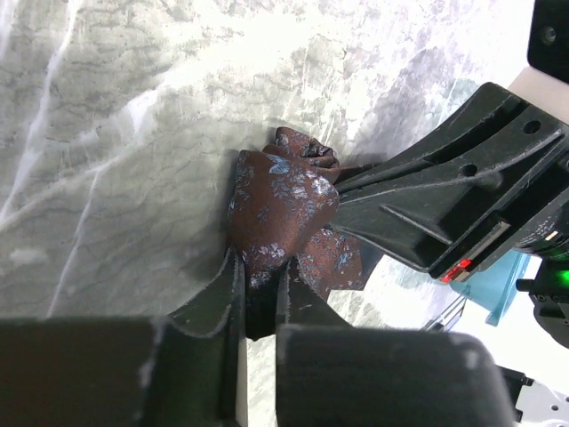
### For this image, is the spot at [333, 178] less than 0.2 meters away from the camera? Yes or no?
Yes.

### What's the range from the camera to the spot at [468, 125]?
0.185 meters.

